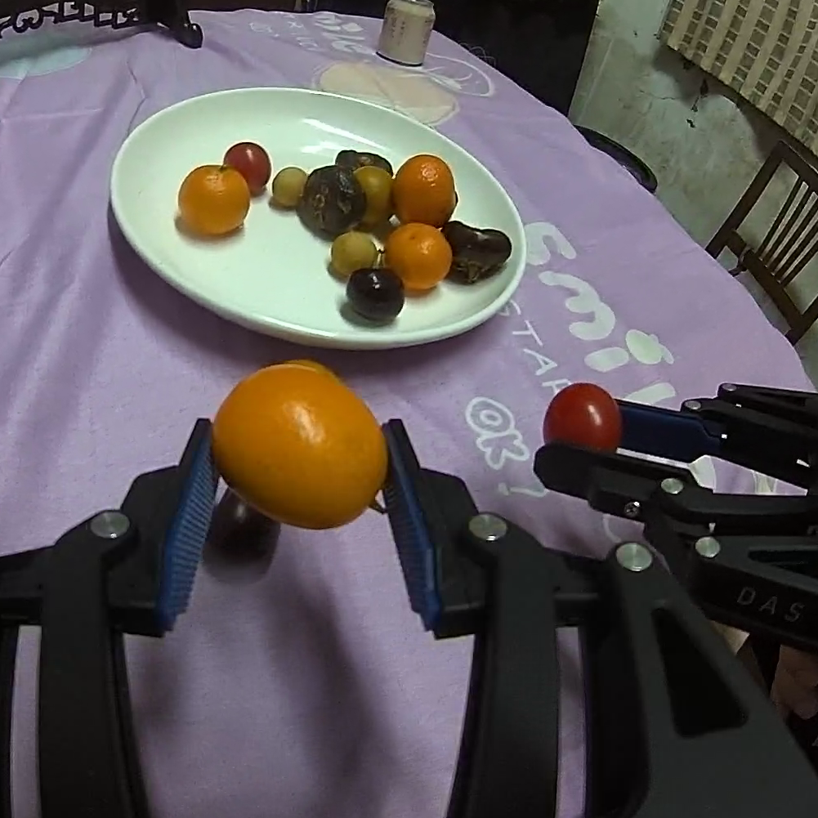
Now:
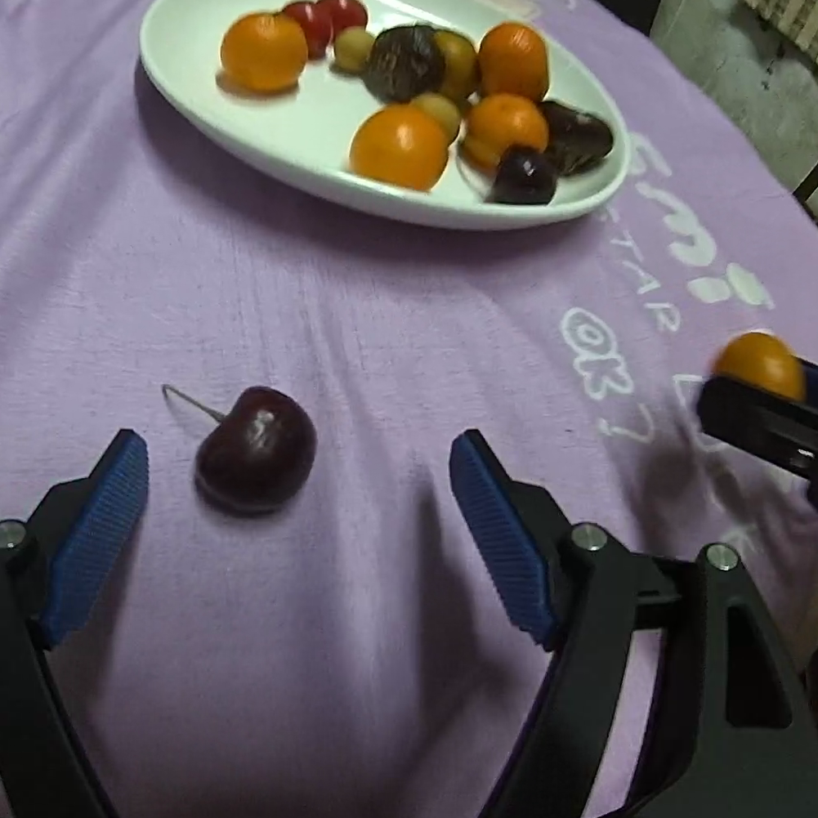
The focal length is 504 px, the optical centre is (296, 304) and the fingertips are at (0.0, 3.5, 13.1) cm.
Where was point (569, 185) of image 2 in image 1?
[472, 294]
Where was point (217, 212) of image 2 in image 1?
[187, 347]
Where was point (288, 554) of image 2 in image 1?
[262, 606]
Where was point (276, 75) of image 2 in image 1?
[225, 221]
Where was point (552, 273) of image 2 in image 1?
[459, 370]
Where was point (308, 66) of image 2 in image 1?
[251, 205]
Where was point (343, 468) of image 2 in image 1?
[301, 537]
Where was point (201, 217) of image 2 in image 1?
[175, 352]
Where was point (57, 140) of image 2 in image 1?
[51, 287]
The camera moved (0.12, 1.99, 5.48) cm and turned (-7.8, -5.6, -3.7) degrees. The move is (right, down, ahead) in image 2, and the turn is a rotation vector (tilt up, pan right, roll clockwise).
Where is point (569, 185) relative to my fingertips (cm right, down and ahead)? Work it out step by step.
In image 1: (472, 294)
Lens distortion: too large to triangulate
Depth by eye ~ 20.8 cm
Right of the camera ~ 12.9 cm
Down from the camera ~ -5.6 cm
From the fingertips = (right, down, depth) - fingertips = (12.9, -5.6, 20.8) - (0.0, 3.5, 13.1) = (12.9, -9.1, 7.7) cm
Between the fingers? no
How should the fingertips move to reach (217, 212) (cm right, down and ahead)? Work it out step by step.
In image 1: (187, 347)
Lens distortion: small
With the camera's turn undone = (187, 347) rotated by (7.8, 5.6, 3.7) degrees = (238, 273)
Parallax in y = 273 - 212 = 61 px
Pixels from centre = 273 - 304 = -31 px
Depth = (focal length * move down - pixels from centre * move ahead) / parallax = (504 * 1.99 - (-31) * 5.48) / 61 = (1002.96 - (-169.88)) / 61 = 1172.84 / 61 = 19.2 cm
Right of the camera = (x - centre x) * depth / focal length = (217 - 296) * 19.2 / 504 = -3.0 cm
Down from the camera = (y - centre y) * depth / focal length = (212 - 304) * 19.2 / 504 = -3.5 cm
From the fingertips = (right, down, depth) - fingertips = (-3.0, -3.5, 19.2) - (0.0, 3.5, 13.1) = (-3.0, -7.0, 6.1) cm
Between the fingers? no
